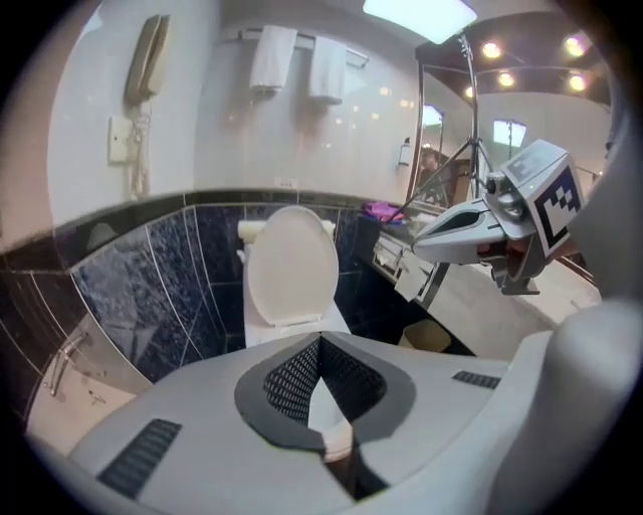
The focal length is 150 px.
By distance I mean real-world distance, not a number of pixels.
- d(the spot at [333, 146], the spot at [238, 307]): 100.4 cm
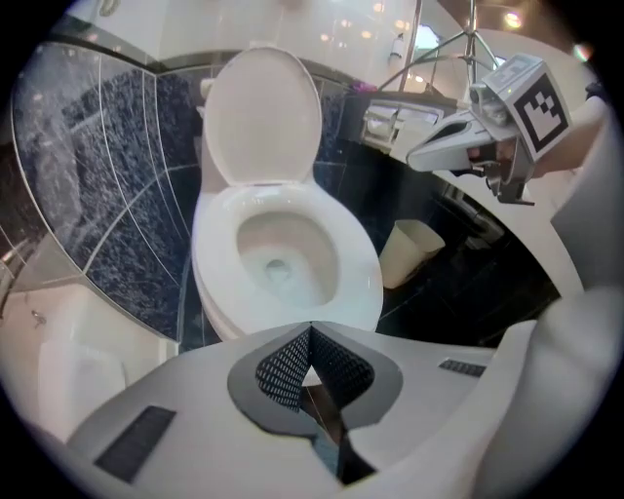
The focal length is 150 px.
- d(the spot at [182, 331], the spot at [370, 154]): 132.0 cm
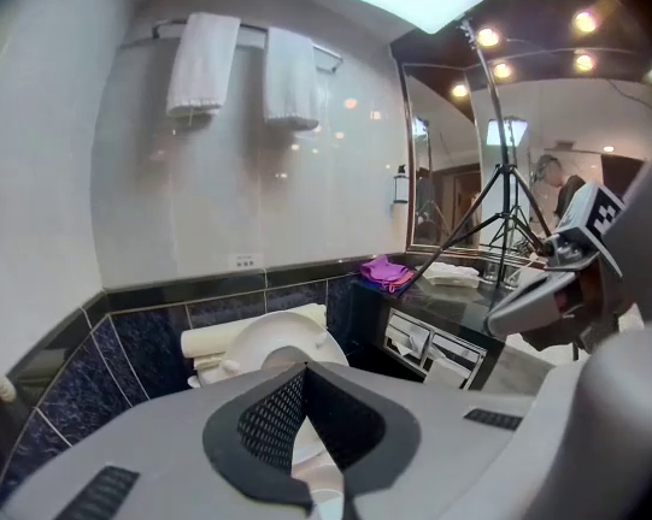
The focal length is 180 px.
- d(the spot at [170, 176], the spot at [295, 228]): 37.2 cm
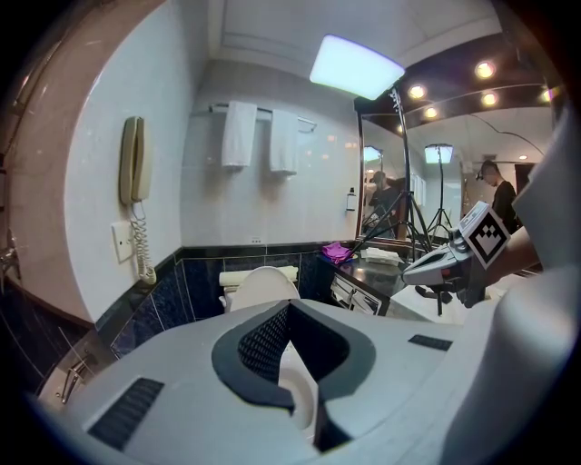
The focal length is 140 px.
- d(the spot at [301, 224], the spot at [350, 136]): 78.8 cm
